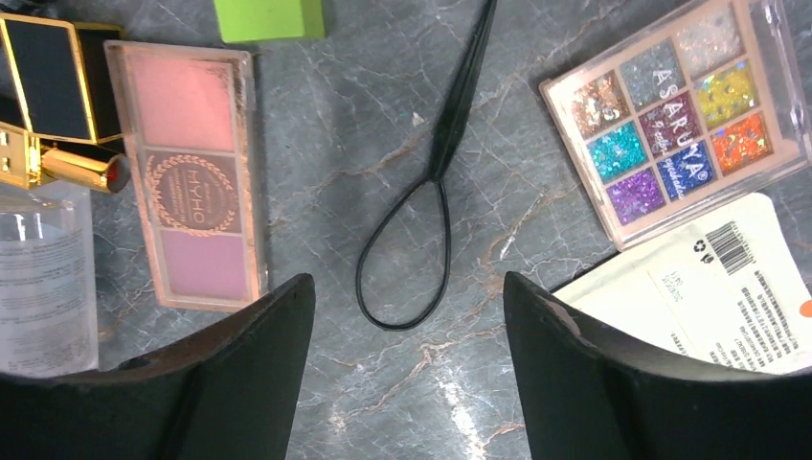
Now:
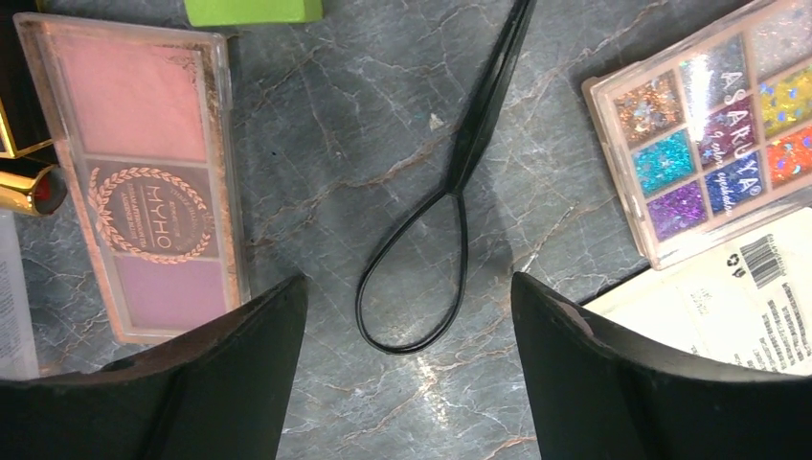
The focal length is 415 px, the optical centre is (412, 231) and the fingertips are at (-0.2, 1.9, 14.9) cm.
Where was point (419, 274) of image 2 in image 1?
[410, 254]
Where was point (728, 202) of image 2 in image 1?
[678, 186]
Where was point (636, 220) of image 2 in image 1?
[598, 205]
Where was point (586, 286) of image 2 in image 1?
[562, 269]
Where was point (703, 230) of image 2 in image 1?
[662, 214]
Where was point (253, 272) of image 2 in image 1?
[269, 250]
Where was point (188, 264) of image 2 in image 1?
[217, 237]
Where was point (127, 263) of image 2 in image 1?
[171, 235]
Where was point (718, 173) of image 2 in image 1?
[665, 160]
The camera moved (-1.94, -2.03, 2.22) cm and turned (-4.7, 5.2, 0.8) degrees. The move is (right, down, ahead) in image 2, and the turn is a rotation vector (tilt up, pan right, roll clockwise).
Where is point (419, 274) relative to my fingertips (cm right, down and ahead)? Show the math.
Same point in image 1: (410, 254)
Lens distortion: small
Corrected for the turn = (410, 254) rotated by (4.7, -5.2, -0.8) degrees = (372, 220)
Parallax in y = 220 − 274 = -54 px
Pixels from centre = 220 − 231 = -11 px
Depth = (focal length × move down − pixels from centre × move ahead) ÷ parallax = (415 × (-2.03) − (-11) × 2.22) ÷ (-54) = (-842.45 − (-24.42)) ÷ (-54) = -818.03 ÷ (-54) = 15.1 cm
Right of the camera = (x − centre x) × depth ÷ focal length = (419 − 412) × 15.1 ÷ 415 = 0.3 cm
Down from the camera = (y − centre y) × depth ÷ focal length = (274 − 231) × 15.1 ÷ 415 = 1.6 cm
From the fingertips = (right, down, depth) − fingertips = (0.3, 1.6, 15.1) − (-0.2, 1.9, 14.9) = (0.5, -0.3, 0.2) cm
Would closing now pinch that exact spot? yes
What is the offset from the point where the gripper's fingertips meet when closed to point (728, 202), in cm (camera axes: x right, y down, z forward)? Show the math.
Same point in image 1: (678, 186)
Lens distortion: small
Corrected for the turn = (678, 186) rotated by (4.7, -5.2, -0.8) degrees = (630, 151)
Parallax in x = 630 − 728 = -98 px
Pixels from centre = 630 − 412 = 218 px
Depth = (focal length × move right − pixels from centre × move ahead) ÷ parallax = (415 × (-1.94) − 218 × 2.22) ÷ (-98) = (-805.1 − 483.96) ÷ (-98) = -1289.06 ÷ (-98) = 13.2 cm
Right of the camera ≈ 10.2 cm
Down from the camera ≈ -0.9 cm
From the fingertips = (right, down, depth) − fingertips = (10.2, -0.9, 13.2) − (-0.2, 1.9, 14.9) = (10.4, -2.8, -1.7) cm
Would closing now pinch that exact spot? no
